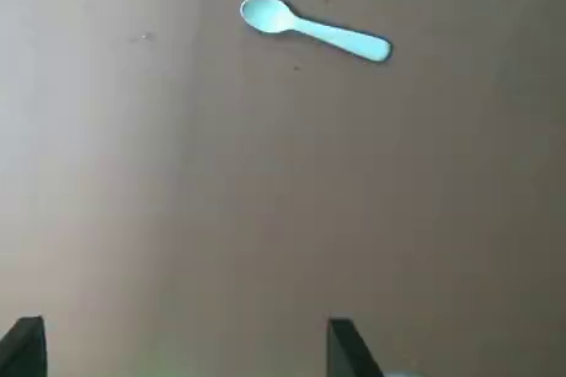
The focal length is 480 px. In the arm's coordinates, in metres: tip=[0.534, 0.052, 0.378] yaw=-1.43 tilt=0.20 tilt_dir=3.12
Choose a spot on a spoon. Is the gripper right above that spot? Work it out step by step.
Spoon: at (316, 28)
Spot straight below the gripper: (221, 99)
Offset right in the image: about 0.096 m
Offset up in the image: about 0.073 m
Image right, in the arm's axes = (cos(yaw), sin(yaw)) = (cos(-1.43), sin(-1.43)) = (0.140, -0.990)
Image up, in the arm's axes = (-sin(yaw), cos(yaw)) = (0.990, 0.140)
Move = offset right * image right + offset up * image up = 0.096 * (0.140, -0.990) + 0.073 * (0.990, 0.140) = (0.086, -0.085) m
Target = tip + move = (0.534, 0.052) + (0.086, -0.085) = (0.620, -0.033) m
Distance to move = sqrt(0.086^2 + (-0.085)^2) = 0.121 m
Lined up (within 0.02 m)? 0.121 >= 0.02, so no
